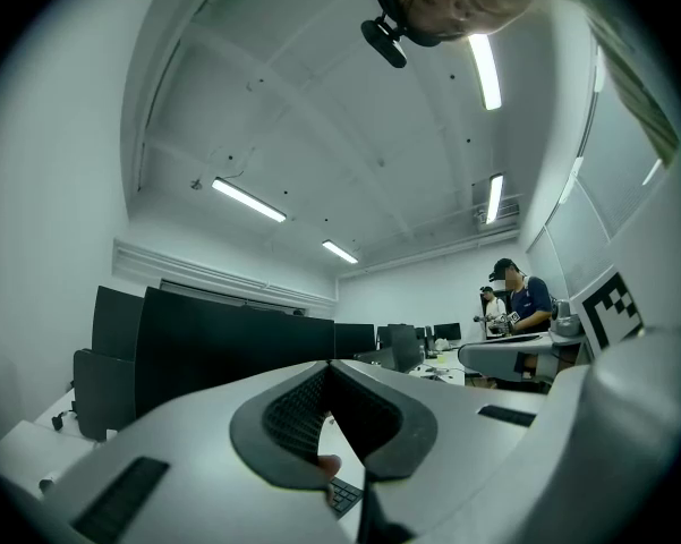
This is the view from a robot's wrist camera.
Operator: Where in the image do you see a monitor, and how far from the camera (in m)?
Robot: (231, 348), 0.3 m
Operator: how far is it the point at (448, 166) to the point at (473, 185)
(Unit: m)
Robot: 0.9 m
